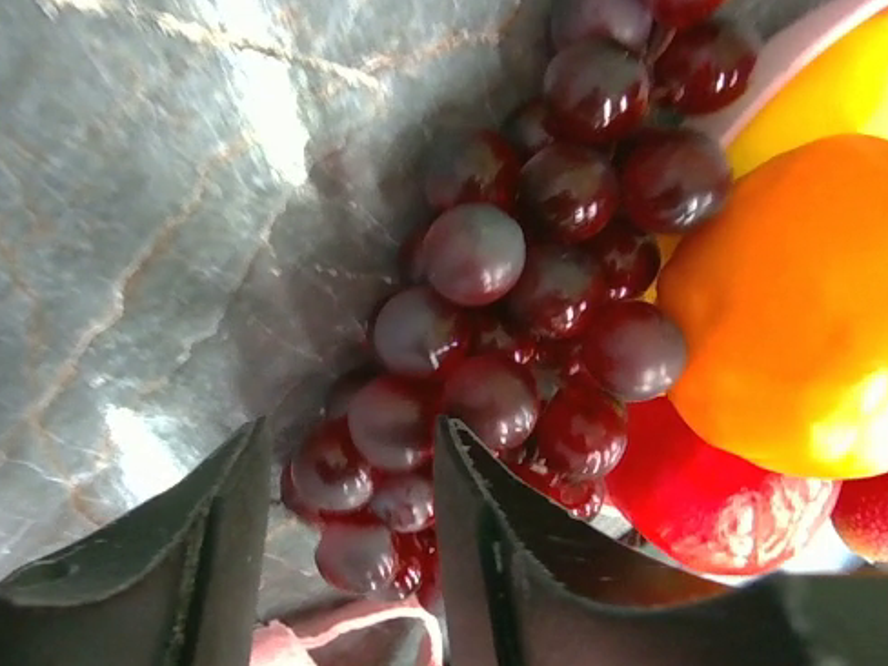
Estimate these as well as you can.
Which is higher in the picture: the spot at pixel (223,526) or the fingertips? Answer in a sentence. The fingertips are higher in the picture.
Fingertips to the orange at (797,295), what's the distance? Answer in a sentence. The separation between the fingertips and the orange at (797,295) measures 9.1 cm.
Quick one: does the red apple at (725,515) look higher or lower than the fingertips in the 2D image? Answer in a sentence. The red apple at (725,515) is lower in the 2D image.
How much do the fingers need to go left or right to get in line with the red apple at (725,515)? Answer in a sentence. The lateral offset of the red apple at (725,515) from the gripper fingertips is 11.0 cm right.
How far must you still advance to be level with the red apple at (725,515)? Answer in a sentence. The forward offset of the red apple at (725,515) from the gripper's fingertips along the tool axis is 1.3 cm.
